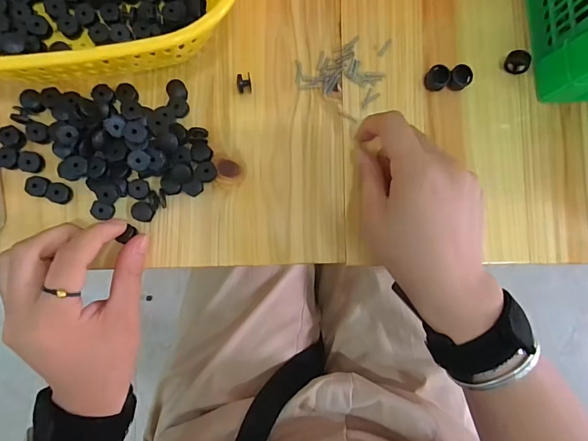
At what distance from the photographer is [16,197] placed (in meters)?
0.253

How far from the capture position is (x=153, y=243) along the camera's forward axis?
259 mm

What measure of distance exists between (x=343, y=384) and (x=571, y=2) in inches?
13.98

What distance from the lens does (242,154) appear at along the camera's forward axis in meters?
0.271

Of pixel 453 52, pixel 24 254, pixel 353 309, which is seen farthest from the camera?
pixel 353 309

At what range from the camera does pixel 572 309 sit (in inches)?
43.32

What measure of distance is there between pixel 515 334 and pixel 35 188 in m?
0.305

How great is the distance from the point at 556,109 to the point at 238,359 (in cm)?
35.4

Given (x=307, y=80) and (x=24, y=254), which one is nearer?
(x=24, y=254)

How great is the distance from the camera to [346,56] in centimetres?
28.5

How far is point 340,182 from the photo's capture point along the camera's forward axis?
279 millimetres

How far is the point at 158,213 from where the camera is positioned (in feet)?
0.856

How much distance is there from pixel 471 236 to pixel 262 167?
0.144 metres

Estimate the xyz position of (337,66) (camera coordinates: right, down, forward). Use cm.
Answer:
(3.3, -11.5, 28.4)

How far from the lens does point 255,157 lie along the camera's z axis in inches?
10.70

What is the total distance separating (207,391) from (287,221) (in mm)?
201

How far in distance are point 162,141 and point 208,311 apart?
0.205 m

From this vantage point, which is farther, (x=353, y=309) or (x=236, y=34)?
(x=353, y=309)

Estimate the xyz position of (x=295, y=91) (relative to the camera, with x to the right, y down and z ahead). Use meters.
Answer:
(0.001, -0.095, 0.280)

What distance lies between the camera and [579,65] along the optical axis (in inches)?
10.44

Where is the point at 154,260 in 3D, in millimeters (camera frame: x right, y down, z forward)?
(-95, 27, 258)

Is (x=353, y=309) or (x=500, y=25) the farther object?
(x=353, y=309)

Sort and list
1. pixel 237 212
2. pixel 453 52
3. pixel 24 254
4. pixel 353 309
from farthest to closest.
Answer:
pixel 353 309
pixel 453 52
pixel 237 212
pixel 24 254
